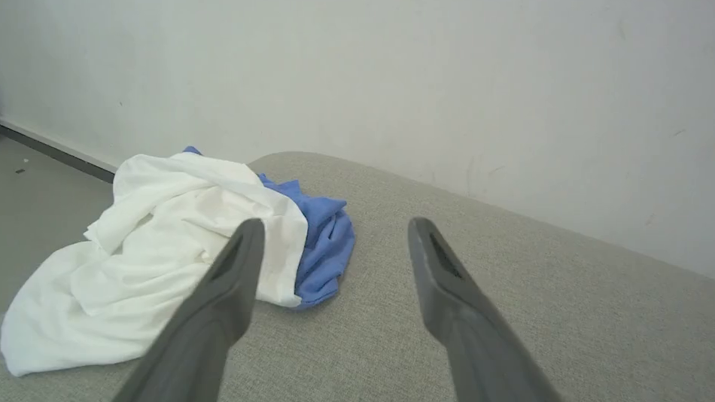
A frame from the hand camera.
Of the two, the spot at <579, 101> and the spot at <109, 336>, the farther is the spot at <579, 101>.
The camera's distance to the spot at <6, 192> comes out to 42.2 inches.
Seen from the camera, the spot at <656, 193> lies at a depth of 20.8 inches.
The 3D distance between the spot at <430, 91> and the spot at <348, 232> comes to 13.3 inches.
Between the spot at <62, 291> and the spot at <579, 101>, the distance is 24.3 inches.
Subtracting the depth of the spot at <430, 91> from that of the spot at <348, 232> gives -9.4 inches.
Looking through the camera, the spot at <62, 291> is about 10.5 inches away.
